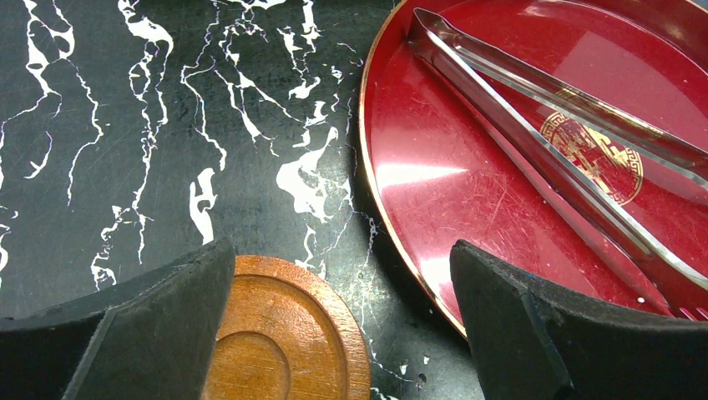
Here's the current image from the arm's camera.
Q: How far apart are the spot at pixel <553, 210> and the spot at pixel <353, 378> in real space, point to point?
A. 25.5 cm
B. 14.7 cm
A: B
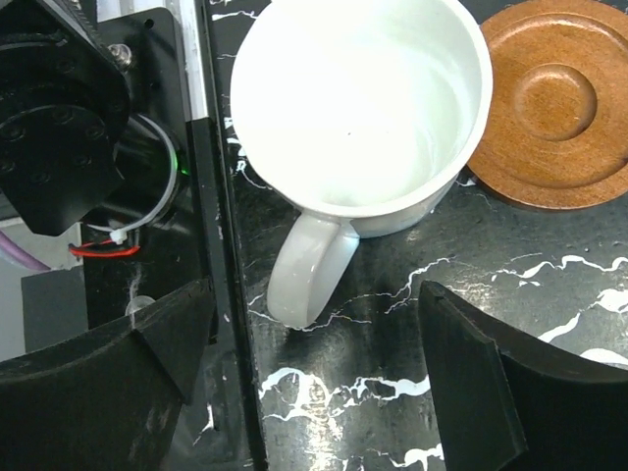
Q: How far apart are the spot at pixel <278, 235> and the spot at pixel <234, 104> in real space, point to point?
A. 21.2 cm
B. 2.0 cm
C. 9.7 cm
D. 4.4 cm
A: C
